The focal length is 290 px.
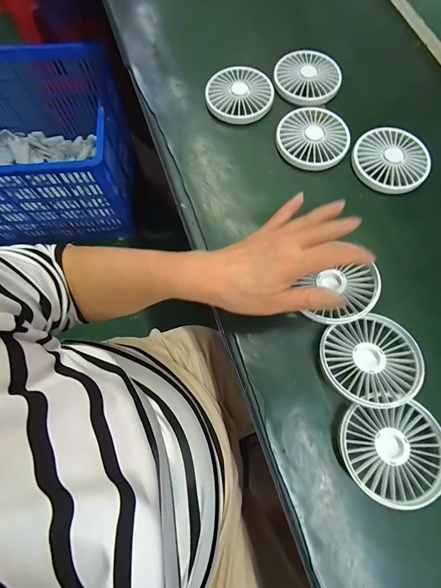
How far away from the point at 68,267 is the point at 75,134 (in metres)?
1.176

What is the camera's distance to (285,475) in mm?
261

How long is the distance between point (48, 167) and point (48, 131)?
55.5 cm

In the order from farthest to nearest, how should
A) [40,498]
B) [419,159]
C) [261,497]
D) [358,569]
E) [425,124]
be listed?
[261,497], [425,124], [419,159], [358,569], [40,498]

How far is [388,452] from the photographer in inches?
9.93

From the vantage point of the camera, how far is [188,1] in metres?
0.557

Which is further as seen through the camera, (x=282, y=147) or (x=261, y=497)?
(x=261, y=497)

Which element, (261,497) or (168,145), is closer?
(168,145)

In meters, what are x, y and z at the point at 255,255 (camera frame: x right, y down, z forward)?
(0.030, -0.033, 0.247)

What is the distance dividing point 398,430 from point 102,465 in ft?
0.802

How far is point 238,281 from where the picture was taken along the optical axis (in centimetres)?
23.7

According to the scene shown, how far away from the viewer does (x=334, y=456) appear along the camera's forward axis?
0.260m

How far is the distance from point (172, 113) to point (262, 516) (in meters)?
0.810

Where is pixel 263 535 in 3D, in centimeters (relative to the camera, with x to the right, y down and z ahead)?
(9.3, 52.3, 62.7)

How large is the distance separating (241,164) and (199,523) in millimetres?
392

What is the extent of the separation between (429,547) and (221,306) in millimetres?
258

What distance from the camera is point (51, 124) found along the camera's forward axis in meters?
1.126

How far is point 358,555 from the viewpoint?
24.0cm

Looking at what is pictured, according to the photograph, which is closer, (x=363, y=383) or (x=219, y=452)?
(x=363, y=383)

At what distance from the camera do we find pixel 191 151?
372 millimetres

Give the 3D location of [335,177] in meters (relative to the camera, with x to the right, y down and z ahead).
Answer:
(0.138, -0.139, 0.347)

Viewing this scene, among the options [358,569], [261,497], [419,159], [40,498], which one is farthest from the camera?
[261,497]

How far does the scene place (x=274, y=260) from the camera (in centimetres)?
24.2
